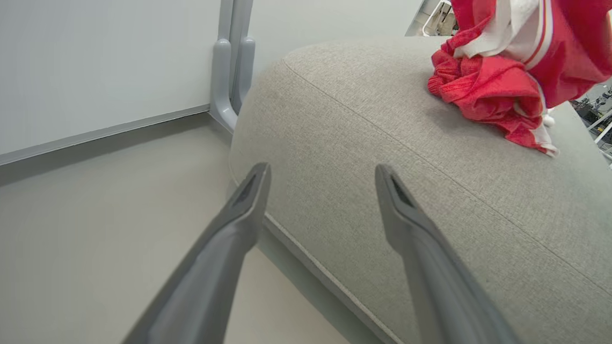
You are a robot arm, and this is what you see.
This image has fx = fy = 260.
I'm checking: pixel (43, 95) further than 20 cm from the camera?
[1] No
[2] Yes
2
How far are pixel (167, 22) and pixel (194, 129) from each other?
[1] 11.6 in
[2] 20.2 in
1
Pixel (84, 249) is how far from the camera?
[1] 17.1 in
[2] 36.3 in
1
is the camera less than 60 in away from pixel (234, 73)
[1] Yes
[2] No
1
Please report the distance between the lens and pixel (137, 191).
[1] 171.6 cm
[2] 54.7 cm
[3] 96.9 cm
2
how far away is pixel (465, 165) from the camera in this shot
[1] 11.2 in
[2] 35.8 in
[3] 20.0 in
1
